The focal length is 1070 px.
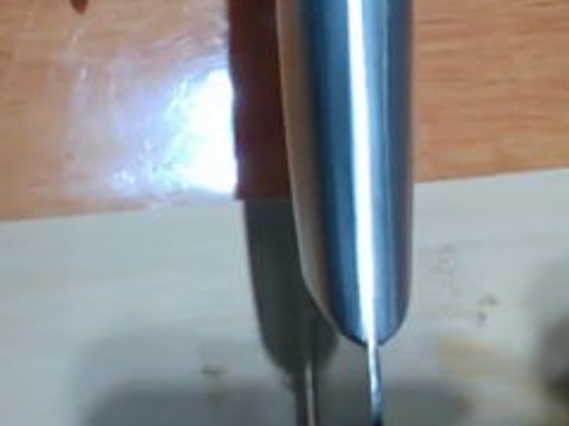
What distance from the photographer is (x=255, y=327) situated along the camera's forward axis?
278 mm

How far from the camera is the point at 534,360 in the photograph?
285 millimetres

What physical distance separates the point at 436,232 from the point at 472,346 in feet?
0.101

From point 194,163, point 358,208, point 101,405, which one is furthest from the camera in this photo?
point 194,163

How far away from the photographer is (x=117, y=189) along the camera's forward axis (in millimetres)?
292

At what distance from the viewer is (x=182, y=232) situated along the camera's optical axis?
27.9cm

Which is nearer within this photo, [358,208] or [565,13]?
[358,208]

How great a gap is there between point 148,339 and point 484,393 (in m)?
0.087

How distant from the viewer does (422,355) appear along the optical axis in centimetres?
28.1

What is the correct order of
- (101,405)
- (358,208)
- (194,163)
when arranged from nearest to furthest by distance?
(358,208), (101,405), (194,163)

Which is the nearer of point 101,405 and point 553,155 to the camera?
point 101,405

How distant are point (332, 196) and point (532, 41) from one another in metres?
0.148

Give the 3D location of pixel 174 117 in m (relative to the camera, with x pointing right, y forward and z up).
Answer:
(-0.030, 0.294, 0.026)

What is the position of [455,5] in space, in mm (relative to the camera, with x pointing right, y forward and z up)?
(46, 303, 57)

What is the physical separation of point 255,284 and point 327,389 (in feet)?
0.106

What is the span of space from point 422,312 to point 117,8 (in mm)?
116

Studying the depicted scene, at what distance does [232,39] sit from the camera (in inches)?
11.69

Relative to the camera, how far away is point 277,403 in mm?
277

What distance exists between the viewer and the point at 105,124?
0.959 feet

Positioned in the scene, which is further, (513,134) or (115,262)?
(513,134)

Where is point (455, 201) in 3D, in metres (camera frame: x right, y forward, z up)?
(0.044, 0.285, 0.003)

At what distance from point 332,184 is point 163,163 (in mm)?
124

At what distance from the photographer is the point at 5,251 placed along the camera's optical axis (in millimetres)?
274
